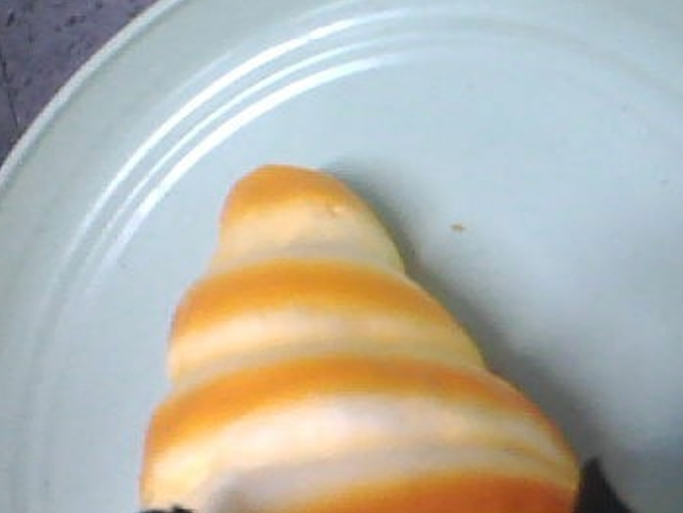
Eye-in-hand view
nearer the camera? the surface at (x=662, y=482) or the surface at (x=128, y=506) The surface at (x=662, y=482)
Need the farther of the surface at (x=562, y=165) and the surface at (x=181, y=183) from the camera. The surface at (x=181, y=183)
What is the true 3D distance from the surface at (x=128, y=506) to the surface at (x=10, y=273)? About 5.9 cm
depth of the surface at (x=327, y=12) About 20.7 cm
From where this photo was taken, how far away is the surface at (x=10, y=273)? About 21.9 cm
